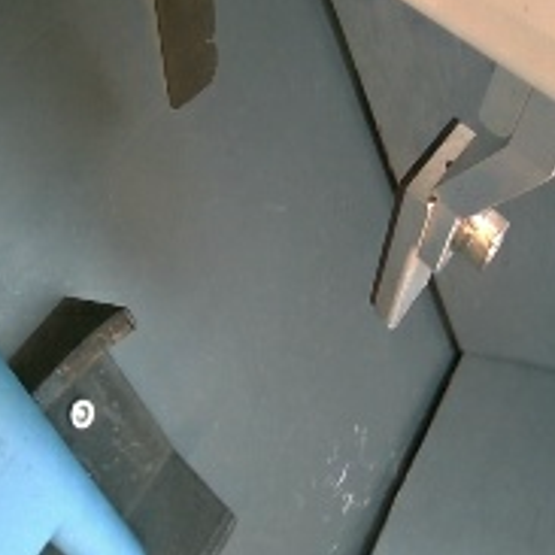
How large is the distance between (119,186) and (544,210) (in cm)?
28.6

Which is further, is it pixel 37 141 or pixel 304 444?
pixel 304 444

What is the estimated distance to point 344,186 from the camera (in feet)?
1.03

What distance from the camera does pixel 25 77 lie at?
0.645 feet

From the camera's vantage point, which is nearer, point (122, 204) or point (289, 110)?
point (122, 204)

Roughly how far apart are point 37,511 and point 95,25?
16.1 centimetres

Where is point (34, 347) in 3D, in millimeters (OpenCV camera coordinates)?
(-96, 21, 183)

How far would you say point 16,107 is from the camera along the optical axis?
0.638 ft

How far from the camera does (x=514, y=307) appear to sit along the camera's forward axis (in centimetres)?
36.7

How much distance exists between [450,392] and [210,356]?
208mm

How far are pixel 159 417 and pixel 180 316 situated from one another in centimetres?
3.9

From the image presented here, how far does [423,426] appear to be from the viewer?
0.37 m

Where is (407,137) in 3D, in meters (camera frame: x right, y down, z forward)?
(0.089, -0.072, 0.325)

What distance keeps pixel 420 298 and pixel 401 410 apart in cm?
6.5

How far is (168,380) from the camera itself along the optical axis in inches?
9.40

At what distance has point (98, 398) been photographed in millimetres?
210

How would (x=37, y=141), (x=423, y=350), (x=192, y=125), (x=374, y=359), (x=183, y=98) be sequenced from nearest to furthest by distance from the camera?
(x=183, y=98) < (x=37, y=141) < (x=192, y=125) < (x=374, y=359) < (x=423, y=350)

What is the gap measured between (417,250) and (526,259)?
28.0cm

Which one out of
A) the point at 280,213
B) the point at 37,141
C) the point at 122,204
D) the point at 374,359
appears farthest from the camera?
the point at 374,359

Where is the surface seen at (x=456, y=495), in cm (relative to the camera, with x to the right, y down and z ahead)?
(12.6, 11.5, 33.9)

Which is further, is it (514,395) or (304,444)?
(514,395)

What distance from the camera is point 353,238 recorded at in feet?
1.05

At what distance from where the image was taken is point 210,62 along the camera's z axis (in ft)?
0.52
